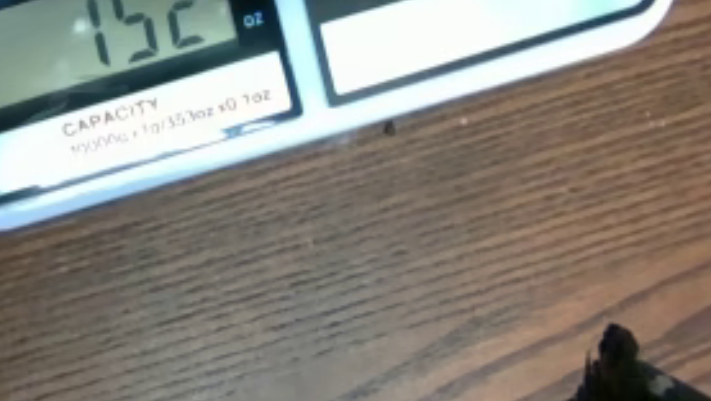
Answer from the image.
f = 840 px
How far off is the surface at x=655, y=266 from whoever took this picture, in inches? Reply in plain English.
The distance from the camera to the surface at x=655, y=266 is 8.4in.

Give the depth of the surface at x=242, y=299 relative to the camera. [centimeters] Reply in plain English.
The surface at x=242, y=299 has a depth from the camera of 19.1cm.

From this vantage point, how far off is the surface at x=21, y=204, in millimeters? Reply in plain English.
The distance from the camera to the surface at x=21, y=204 is 157mm.

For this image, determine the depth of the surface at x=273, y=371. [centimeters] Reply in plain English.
Along the camera's viewing axis, the surface at x=273, y=371 is 19.8cm out.

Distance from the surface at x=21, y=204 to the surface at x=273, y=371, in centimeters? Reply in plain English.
The surface at x=273, y=371 and the surface at x=21, y=204 are 7.2cm apart.

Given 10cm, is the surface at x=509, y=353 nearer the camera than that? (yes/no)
no

